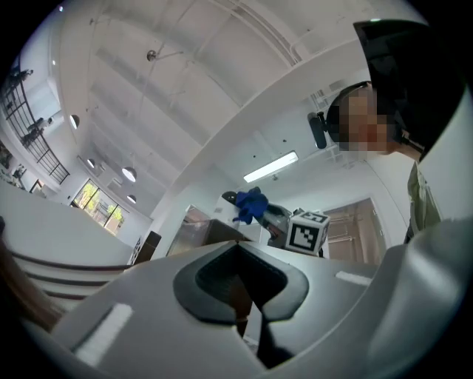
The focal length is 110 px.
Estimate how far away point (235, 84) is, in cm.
168.6
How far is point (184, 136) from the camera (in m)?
2.74
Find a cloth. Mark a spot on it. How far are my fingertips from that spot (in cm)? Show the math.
Where the fingertips would meet: pixel (244, 239), depth ≈ 11.0 cm
Cloth: pixel (252, 203), depth ≈ 27.4 cm
Ahead = object depth − fingertip depth = 27.4 − 11.0 = 16.4 cm
Right of the fingertips ≈ 3.1 cm
Down from the fingertips ≈ -1.7 cm
Straight-line distance = √(ahead² + right² + down²) = √(16.4² + 3.1² + (-1.7)²) = 16.8 cm
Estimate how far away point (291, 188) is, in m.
2.67
